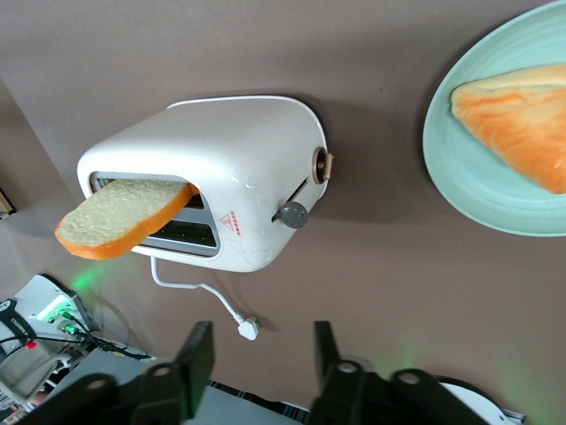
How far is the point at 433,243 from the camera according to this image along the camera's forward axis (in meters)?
0.403

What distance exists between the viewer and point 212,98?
0.419 metres

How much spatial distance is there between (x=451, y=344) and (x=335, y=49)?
0.419 meters

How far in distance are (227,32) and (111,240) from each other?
252 mm

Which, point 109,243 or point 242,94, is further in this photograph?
point 242,94

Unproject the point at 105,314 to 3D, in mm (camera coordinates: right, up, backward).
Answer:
(-508, -284, -948)

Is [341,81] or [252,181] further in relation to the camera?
[341,81]

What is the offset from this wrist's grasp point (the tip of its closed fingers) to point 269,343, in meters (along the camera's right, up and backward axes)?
(-0.025, -0.203, -0.518)

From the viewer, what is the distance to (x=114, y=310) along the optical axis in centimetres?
90.8

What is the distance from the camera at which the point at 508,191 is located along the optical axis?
33.0cm

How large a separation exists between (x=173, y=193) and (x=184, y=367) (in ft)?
0.687

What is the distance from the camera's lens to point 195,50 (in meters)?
0.396

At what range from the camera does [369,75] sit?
33.3 cm

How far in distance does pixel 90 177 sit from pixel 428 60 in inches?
13.41

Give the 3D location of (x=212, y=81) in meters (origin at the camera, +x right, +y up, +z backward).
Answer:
(-0.089, 0.159, -0.409)

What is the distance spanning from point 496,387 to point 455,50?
0.464 meters

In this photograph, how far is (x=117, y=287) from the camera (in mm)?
826

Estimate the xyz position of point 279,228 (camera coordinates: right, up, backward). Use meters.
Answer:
(-0.006, -0.013, -0.295)

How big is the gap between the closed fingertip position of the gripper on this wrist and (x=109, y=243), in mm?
170

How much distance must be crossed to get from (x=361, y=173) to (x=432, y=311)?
22.0 cm

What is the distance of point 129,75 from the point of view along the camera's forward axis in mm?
456

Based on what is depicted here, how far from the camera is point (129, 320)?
903mm

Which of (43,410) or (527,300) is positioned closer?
(43,410)

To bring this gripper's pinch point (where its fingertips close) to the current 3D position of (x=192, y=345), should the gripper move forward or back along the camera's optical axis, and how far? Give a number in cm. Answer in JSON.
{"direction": "back", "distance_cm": 2.8}

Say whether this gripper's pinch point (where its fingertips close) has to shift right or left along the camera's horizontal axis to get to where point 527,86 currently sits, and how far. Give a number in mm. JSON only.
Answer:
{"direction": "right", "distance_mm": 196}

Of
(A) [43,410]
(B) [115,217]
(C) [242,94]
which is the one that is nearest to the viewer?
(A) [43,410]

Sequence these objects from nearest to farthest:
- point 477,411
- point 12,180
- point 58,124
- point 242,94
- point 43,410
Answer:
point 43,410, point 242,94, point 477,411, point 58,124, point 12,180
